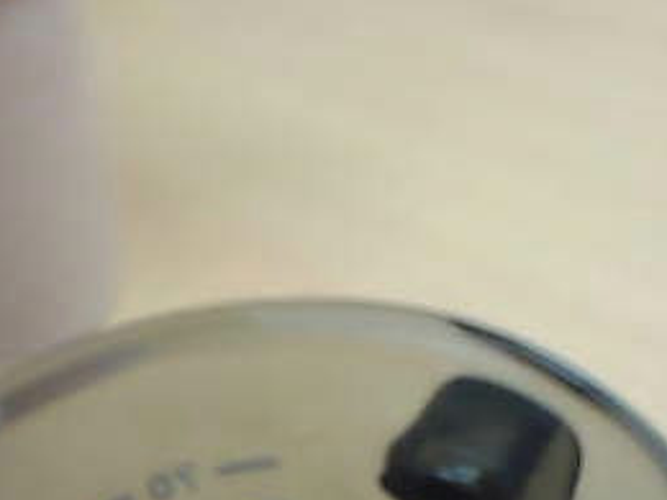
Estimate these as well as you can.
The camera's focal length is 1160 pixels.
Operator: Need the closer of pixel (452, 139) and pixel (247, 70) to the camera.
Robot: pixel (452, 139)
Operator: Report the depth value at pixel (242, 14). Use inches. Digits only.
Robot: 18.8
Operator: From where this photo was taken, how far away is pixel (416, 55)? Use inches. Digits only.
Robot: 16.9
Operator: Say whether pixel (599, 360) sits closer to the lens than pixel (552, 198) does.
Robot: Yes.
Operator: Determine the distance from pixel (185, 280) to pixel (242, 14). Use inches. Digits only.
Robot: 7.3
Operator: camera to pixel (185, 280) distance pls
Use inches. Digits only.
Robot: 12.7
